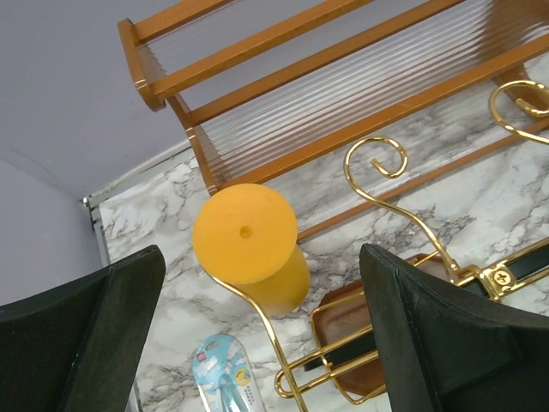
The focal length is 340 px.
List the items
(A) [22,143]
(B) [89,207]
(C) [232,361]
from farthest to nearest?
(B) [89,207], (A) [22,143], (C) [232,361]

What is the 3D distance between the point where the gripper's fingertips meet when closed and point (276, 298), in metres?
0.178

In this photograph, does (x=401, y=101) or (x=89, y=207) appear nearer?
(x=401, y=101)

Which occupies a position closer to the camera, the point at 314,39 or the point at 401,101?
the point at 401,101

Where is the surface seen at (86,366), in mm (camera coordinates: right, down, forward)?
(-51, 41, 88)

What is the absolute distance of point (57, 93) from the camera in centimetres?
46.7

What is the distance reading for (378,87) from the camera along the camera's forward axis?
439 millimetres

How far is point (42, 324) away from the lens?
0.072 meters

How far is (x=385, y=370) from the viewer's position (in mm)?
119

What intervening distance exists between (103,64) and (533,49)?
21.60 inches

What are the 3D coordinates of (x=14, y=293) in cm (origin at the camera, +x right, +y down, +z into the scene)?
(-33.3, 10.5, 42.0)

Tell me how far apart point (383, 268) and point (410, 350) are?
0.030 metres

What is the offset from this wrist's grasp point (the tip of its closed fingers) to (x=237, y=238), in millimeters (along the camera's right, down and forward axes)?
(-21, 1, 87)

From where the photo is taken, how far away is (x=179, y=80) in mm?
290

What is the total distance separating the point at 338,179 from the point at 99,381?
48.6 centimetres

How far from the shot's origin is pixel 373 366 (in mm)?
425

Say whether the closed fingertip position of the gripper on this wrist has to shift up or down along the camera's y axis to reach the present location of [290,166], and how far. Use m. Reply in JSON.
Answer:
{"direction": "up", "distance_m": 0.070}

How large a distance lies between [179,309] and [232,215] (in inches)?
13.17

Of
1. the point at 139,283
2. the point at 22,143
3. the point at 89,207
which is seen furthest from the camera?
the point at 89,207

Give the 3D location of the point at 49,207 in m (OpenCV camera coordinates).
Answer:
(-0.386, -0.005, 0.563)

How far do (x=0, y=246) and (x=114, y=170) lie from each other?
240 mm

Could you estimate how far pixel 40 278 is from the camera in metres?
0.472

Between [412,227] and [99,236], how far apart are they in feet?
1.762

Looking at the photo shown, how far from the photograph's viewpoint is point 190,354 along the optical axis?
19.25 inches

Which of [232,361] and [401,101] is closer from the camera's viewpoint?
[401,101]

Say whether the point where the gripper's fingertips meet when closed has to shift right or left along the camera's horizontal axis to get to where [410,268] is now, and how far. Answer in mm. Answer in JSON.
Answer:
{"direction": "right", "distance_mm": 51}

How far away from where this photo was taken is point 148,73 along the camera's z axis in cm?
29.6
